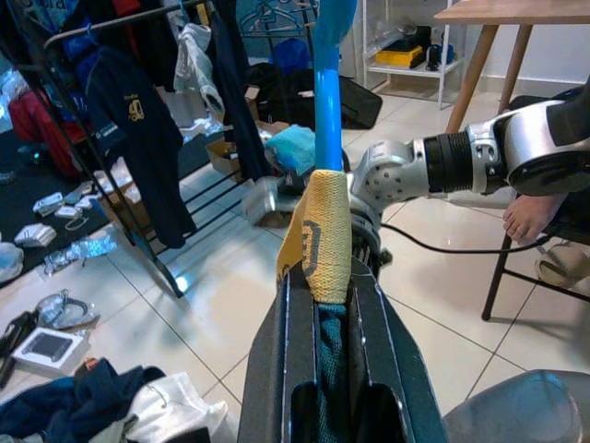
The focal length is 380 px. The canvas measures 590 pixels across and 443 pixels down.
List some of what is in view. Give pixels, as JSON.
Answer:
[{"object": "clothes rack", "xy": [104, 22]}, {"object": "band", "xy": [324, 232]}]

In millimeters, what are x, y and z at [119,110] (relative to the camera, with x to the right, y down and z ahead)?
(-535, -331, 1114)

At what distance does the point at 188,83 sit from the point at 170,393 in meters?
1.058

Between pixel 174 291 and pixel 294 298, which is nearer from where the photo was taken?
pixel 294 298

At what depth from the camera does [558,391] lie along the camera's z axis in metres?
0.346

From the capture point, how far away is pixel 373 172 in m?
0.356

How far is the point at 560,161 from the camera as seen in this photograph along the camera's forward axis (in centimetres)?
28.9

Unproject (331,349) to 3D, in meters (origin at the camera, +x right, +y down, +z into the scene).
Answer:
(0.007, 0.026, 0.077)

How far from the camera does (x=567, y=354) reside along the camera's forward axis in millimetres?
1002

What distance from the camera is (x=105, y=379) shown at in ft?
1.329

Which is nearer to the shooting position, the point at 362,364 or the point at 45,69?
the point at 362,364

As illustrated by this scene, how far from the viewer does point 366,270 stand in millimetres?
91

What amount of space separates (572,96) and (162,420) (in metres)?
0.473

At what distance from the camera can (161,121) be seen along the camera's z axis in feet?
4.174

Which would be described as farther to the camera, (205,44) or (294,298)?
(205,44)

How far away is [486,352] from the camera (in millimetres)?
1043

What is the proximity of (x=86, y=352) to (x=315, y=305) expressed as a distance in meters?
1.422

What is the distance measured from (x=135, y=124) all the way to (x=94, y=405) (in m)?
0.962
